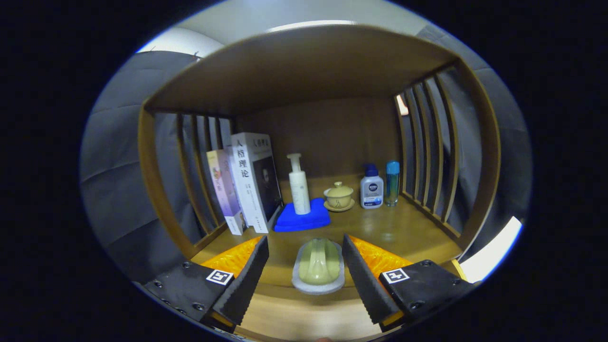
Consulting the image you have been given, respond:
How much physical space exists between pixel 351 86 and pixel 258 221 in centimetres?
43.4

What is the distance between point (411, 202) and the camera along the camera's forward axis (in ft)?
1.236

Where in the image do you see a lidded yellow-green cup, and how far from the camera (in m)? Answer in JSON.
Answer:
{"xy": [338, 194], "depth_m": 0.398}

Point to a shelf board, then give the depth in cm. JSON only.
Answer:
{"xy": [299, 66], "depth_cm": 19.5}

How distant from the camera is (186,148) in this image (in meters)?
0.276

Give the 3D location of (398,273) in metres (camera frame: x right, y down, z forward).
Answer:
(0.052, 0.063, 0.061)

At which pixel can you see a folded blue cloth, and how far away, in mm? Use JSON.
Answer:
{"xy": [304, 220], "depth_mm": 354}

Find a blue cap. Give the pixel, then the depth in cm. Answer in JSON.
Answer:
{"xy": [371, 170], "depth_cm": 37.9}

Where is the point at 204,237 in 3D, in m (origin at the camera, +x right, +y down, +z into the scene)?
(-0.249, 0.168, 0.290)

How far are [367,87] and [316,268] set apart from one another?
17.50 inches

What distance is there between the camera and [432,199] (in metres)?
0.265

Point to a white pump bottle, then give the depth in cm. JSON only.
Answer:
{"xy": [299, 185], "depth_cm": 39.0}

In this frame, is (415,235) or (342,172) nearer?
(415,235)

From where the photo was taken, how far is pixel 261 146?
0.378m

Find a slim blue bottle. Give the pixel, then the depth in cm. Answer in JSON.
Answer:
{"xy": [392, 183], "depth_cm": 37.6}

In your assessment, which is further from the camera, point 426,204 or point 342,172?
point 342,172

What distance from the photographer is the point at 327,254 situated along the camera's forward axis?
0.637 feet

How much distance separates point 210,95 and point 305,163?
1.146 ft

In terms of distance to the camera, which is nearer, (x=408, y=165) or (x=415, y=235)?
(x=415, y=235)

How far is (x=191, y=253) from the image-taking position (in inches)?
8.81

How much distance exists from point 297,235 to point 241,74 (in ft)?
1.260

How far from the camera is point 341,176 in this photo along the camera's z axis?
480mm

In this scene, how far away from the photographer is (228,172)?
0.330 m
